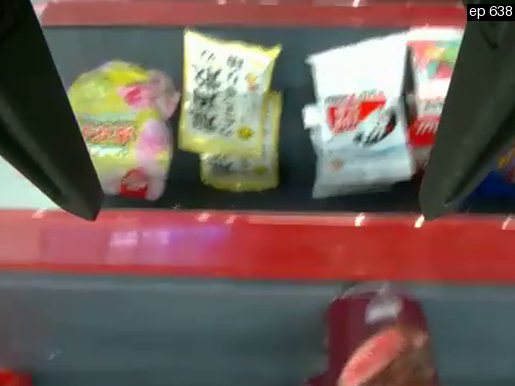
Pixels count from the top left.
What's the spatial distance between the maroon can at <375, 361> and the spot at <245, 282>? 0.091 metres
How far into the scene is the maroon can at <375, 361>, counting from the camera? 0.216 metres
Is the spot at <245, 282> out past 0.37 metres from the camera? No
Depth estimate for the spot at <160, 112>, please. 0.596 metres
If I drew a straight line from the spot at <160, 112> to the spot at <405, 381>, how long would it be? 0.488 metres
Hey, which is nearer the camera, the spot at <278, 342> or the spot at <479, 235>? The spot at <479, 235>
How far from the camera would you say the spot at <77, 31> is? 0.610 metres
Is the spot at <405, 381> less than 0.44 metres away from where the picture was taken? Yes
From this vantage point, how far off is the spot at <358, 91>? 0.585 metres
